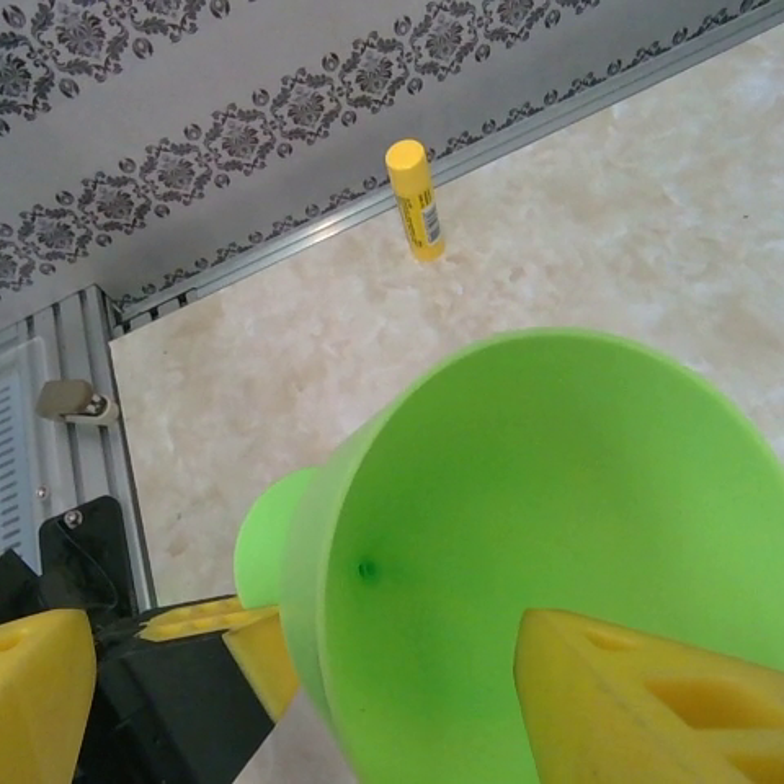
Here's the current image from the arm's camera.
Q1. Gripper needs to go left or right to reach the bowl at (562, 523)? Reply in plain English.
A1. For the bowl at (562, 523), it's right.

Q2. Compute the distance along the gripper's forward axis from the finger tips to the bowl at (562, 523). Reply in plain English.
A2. Approximately 42 mm.

